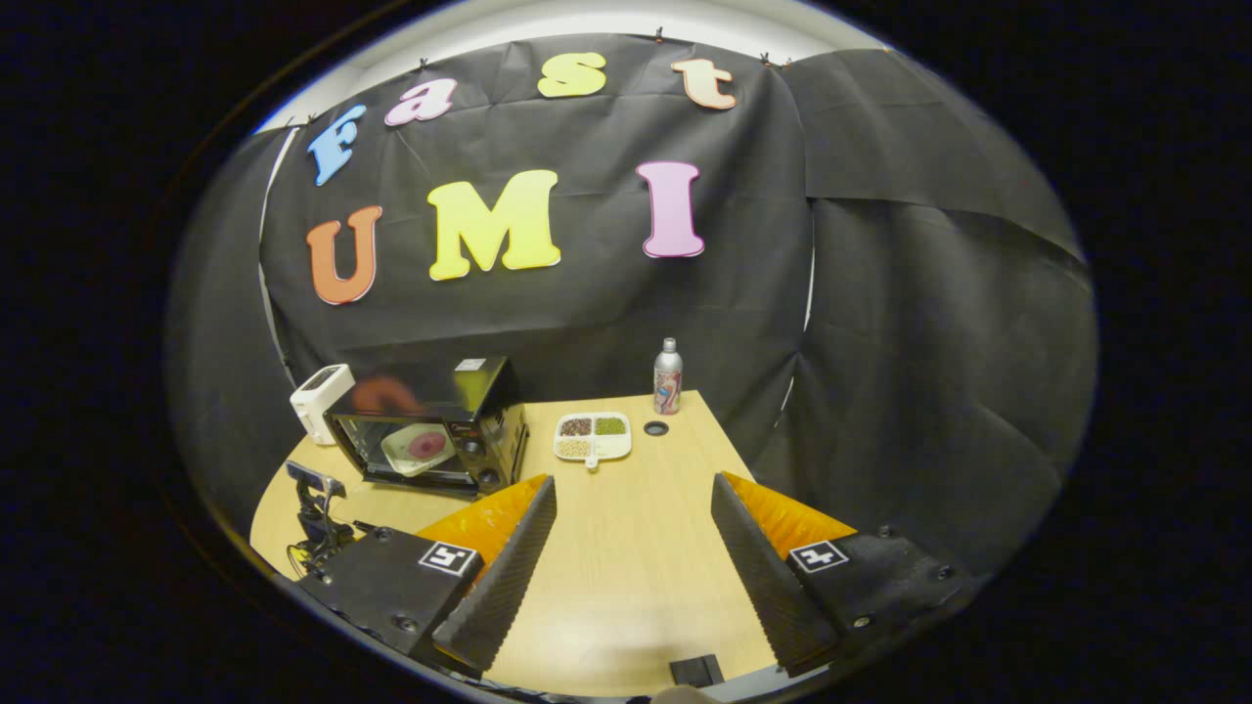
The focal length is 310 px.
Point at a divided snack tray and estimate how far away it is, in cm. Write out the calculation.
Location: (606, 446)
Edges: (553, 441), (630, 438)
Size in the image = sqrt((630 - 553)**2 + (441 - 438)**2) = 77 px
Real size ~ 15.6 cm
Depth = focal length * real size / size in the image = 310 * 15.6 / 77 = 62.8 cm
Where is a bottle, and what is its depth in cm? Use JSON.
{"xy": [667, 370], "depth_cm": 67.8}
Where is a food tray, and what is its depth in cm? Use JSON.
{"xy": [402, 461], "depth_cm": 44.6}
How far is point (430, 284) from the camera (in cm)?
69.2
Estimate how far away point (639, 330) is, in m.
0.852
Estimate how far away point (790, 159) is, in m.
0.685
